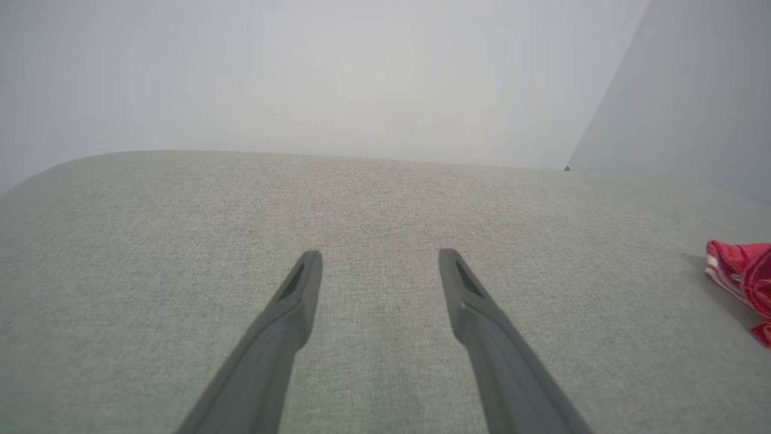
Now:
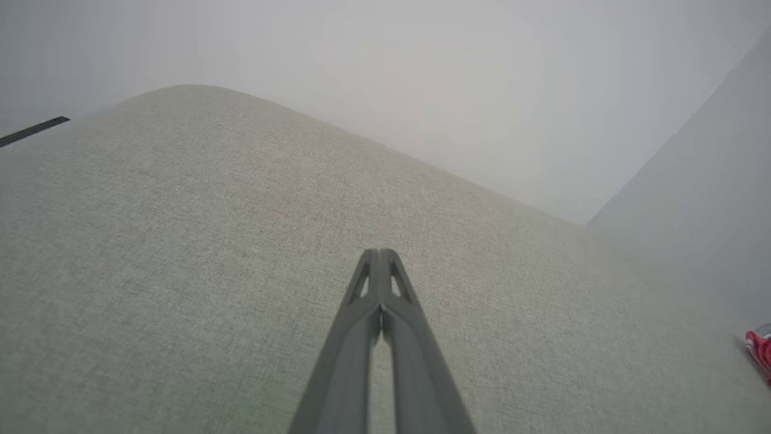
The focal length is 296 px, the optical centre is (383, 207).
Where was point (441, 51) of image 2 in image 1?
[349, 23]
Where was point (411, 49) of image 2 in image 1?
[314, 33]
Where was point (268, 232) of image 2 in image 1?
[128, 369]
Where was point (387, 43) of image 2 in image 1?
[284, 35]
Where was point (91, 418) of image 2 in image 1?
out of view
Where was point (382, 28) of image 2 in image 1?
[271, 19]
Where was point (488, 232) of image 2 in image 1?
[461, 229]
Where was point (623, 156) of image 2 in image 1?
[588, 74]
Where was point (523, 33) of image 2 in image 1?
out of view
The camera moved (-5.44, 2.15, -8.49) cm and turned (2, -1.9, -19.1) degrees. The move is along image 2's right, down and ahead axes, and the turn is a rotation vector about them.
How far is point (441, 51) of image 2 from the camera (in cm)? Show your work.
In image 1: (349, 23)
Lens distortion: small
Without the rotation = (349, 23) rotated by (-2, 1.9, 19.1) degrees = (418, 37)
Parallax in x = 418 − 441 = -23 px
Pixels from centre = 418 − 383 = 35 px
Depth = (focal length × move right − pixels from centre × move ahead) ÷ parallax = (296 × (-5.44) − 35 × (-8.49)) ÷ (-23) = (-1610.24 − (-297.15)) ÷ (-23) = -1313.09 ÷ (-23) = 57.1 cm
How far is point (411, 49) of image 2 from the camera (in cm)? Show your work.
In image 1: (314, 33)
Lens distortion: small
Without the rotation = (314, 33) rotated by (-2, 1.9, 19.1) degrees = (383, 36)
Parallax in x = 383 − 411 = -28 px
Pixels from centre = 383 − 383 = 0 px
Depth = (focal length × move right − pixels from centre × move ahead) ÷ parallax = (296 × (-5.44) − 0 × (-8.49)) ÷ (-28) = (-1610.24 − 0) ÷ (-28) = -1610.24 ÷ (-28) = 57.5 cm
